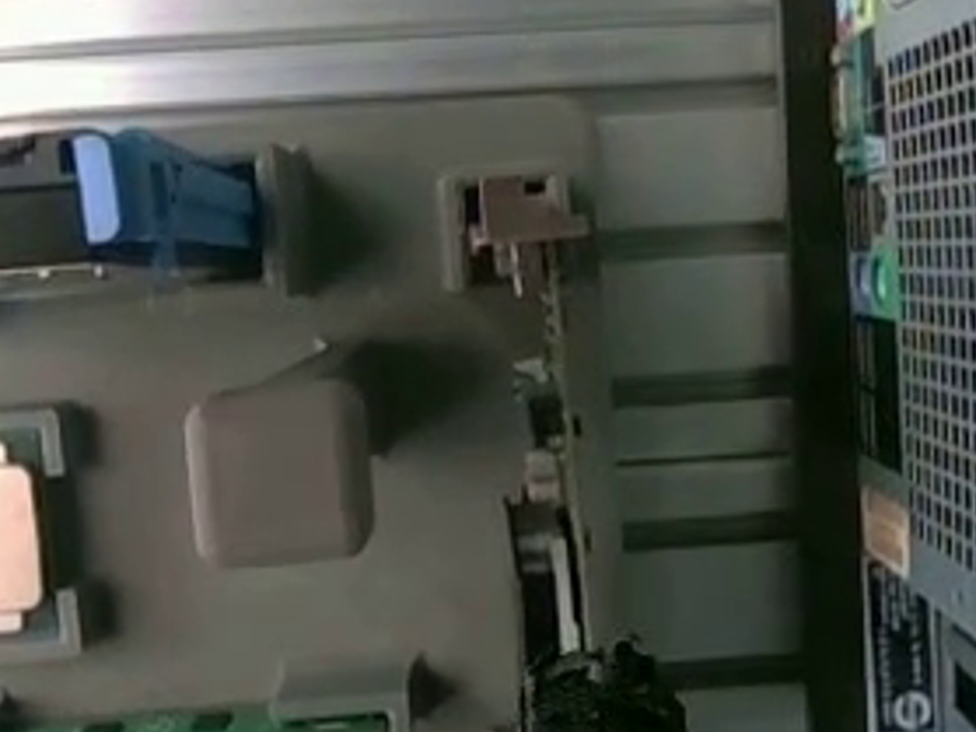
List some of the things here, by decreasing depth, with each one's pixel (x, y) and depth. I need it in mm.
gray plastic block: [285, 176]; 342 mm
gray plastic block: [281, 464]; 230 mm

